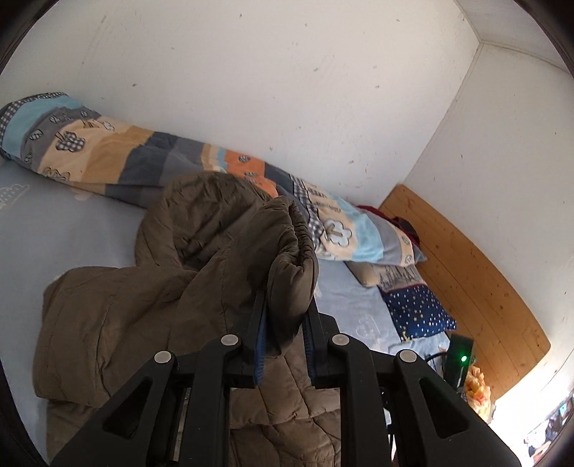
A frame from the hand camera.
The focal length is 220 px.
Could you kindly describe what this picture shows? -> A black gripper is pinching a brown quilted garment on a grey surface, with a patchwork-patterned padded piece behind it, a wooden panel to the right and a pale wall in the background.
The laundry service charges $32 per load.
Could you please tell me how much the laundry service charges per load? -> The laundry service charges $32 per load.
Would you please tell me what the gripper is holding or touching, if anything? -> A brown quilted garment
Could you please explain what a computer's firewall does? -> A firewall monitors network traffic and blocks connections that its rules do not allow.
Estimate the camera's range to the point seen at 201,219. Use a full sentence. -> The camera is separated from the point seen at 201,219 by 40.0 cm.
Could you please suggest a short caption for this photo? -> Gripper lifting a brown quilted jacket
